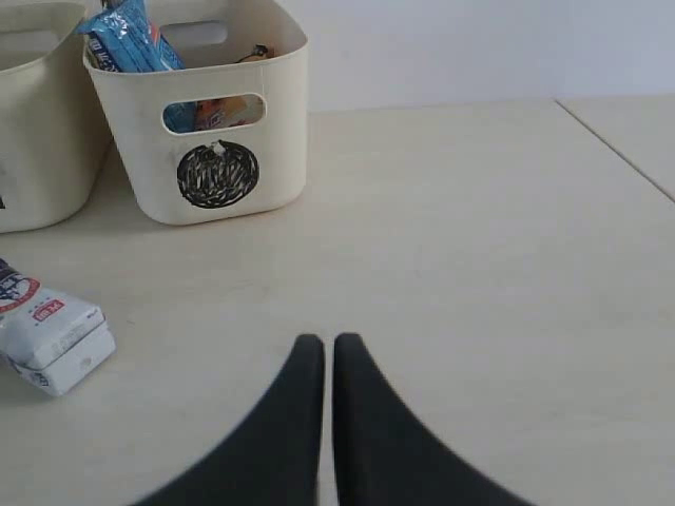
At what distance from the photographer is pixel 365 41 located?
61.8cm

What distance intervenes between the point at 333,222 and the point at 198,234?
0.12m

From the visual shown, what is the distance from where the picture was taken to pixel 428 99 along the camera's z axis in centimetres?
66.9

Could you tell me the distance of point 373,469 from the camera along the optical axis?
67mm

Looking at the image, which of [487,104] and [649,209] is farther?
[487,104]

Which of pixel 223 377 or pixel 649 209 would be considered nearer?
pixel 223 377

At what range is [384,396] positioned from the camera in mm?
88

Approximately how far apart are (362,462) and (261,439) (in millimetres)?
15

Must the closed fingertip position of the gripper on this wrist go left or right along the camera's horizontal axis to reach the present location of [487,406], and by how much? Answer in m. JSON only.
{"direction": "right", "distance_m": 0.092}

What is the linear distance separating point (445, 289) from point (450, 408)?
10.5 cm

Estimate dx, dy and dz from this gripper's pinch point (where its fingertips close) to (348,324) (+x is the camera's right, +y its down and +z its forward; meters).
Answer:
(0.010, 0.034, 0.249)

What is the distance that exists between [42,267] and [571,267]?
0.42 metres

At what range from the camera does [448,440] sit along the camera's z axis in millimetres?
297

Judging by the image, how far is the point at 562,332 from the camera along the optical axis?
1.179 ft

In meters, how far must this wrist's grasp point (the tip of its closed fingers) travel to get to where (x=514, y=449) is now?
0.22

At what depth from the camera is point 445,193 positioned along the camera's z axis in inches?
19.93

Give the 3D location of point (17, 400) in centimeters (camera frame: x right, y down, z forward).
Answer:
(-19.6, 10.4, 32.3)

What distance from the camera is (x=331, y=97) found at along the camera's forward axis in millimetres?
656

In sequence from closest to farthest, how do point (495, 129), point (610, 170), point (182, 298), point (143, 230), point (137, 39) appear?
point (182, 298)
point (137, 39)
point (143, 230)
point (610, 170)
point (495, 129)

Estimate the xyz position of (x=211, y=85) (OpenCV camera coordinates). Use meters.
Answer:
(-0.092, -0.108, 0.387)

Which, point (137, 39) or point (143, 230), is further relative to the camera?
point (143, 230)

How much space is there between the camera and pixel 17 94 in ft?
1.30

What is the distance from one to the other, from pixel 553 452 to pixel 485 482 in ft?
0.86

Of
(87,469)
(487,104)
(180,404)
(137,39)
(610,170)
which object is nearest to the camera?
(87,469)

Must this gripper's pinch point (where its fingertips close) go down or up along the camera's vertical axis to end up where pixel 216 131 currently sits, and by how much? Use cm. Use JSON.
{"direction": "up", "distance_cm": 11.1}

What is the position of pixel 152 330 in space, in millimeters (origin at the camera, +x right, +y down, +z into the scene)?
(-129, 70, 368)

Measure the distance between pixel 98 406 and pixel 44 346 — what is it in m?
0.05
